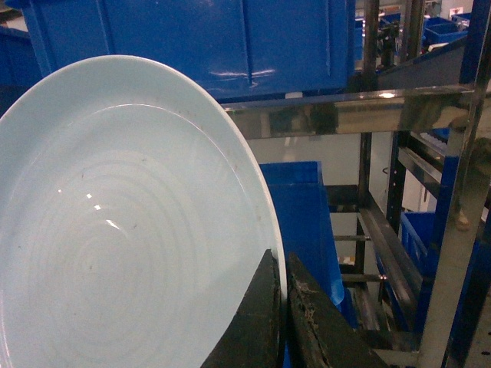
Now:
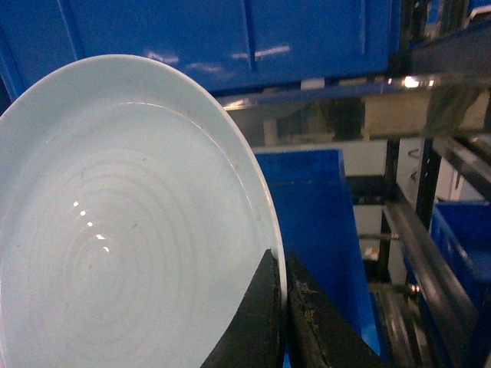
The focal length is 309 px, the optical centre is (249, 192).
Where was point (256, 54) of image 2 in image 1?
[253, 73]
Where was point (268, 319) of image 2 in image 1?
on the gripper
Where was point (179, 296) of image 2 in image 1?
moved
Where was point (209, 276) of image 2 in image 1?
moved
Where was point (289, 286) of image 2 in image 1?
on the gripper
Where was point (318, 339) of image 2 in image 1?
on the gripper
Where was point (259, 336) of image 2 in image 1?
on the gripper
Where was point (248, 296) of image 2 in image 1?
on the gripper
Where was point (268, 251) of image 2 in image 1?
on the gripper
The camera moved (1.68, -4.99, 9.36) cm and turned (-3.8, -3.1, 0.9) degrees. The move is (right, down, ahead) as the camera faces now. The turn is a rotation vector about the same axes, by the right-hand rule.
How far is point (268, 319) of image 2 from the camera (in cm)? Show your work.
Same point in image 1: it moves with the camera, so can't triangulate
Depth by eye ≈ 7.0 cm
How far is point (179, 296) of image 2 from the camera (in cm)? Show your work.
Same point in image 1: it moved, so can't triangulate
Depth by eye ≈ 11.8 cm
